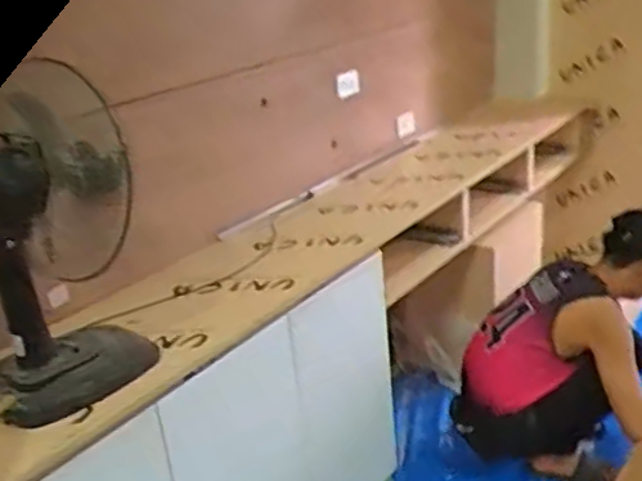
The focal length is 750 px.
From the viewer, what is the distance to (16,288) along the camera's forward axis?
53.44 inches

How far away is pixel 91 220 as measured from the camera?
139.2 centimetres

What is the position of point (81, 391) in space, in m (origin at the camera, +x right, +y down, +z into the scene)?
(-0.441, 0.279, 1.388)

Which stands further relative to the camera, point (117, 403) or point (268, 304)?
point (268, 304)

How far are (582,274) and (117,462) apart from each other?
55.88 inches

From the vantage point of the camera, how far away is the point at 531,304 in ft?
7.40

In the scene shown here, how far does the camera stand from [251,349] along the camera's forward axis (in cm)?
176.4

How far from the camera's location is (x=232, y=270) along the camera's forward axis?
6.244 ft

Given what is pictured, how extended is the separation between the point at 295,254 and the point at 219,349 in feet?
1.64

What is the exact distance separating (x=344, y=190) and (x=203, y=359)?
128.9 centimetres

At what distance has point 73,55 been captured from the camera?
6.278ft

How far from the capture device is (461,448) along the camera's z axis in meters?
2.62

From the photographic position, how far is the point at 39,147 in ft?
4.36

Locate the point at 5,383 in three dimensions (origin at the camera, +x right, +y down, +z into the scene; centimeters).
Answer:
(-58.4, 26.6, 139.7)

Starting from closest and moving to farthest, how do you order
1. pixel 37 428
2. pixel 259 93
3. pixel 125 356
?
pixel 37 428
pixel 125 356
pixel 259 93

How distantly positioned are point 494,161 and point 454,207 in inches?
11.38

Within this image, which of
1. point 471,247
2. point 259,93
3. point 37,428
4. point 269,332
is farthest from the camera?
point 471,247

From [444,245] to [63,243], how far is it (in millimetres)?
1339

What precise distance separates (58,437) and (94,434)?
6.4cm

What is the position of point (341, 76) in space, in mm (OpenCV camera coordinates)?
(70, -560, 2561)

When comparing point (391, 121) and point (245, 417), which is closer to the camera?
point (245, 417)

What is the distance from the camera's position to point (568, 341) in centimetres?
226.0

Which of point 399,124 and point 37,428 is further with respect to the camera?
point 399,124
